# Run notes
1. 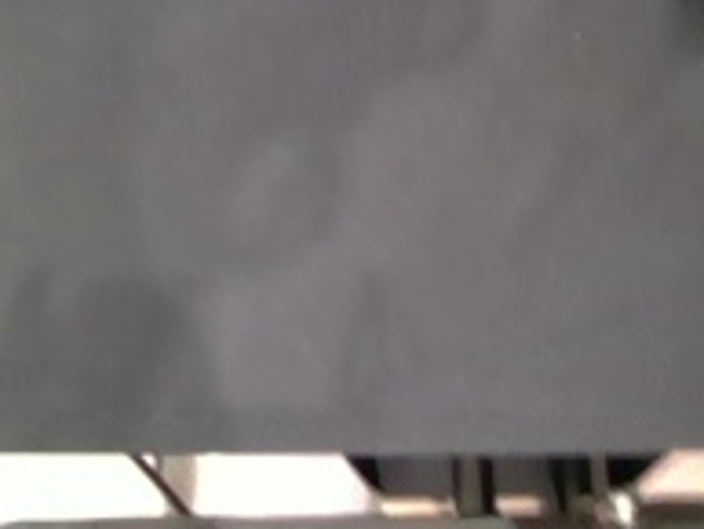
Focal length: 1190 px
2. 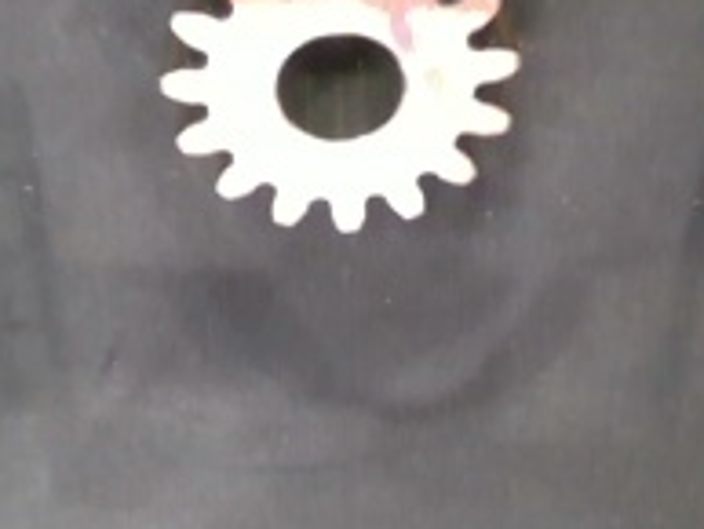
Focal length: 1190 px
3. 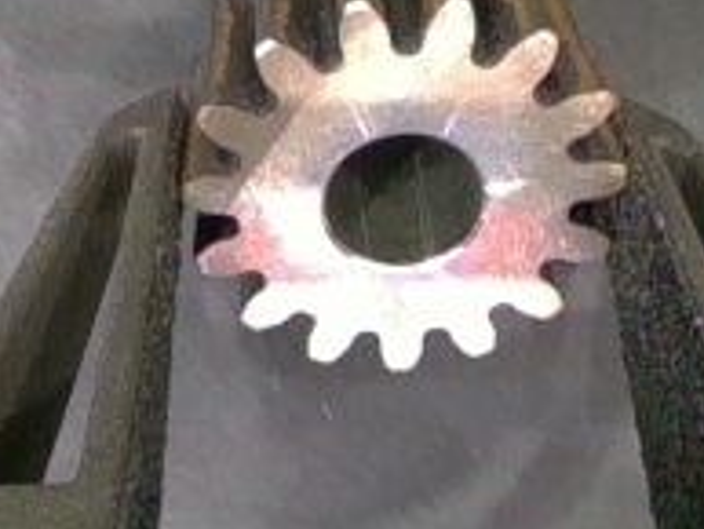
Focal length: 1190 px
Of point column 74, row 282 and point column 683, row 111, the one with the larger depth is point column 683, row 111.
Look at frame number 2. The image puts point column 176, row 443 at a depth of 20.9 centimeters.
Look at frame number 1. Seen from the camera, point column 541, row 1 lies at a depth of 35.2 centimeters.
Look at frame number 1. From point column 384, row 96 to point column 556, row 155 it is 5.9 centimeters.
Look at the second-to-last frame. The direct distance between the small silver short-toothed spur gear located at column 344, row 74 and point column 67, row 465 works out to 10.0 centimeters.
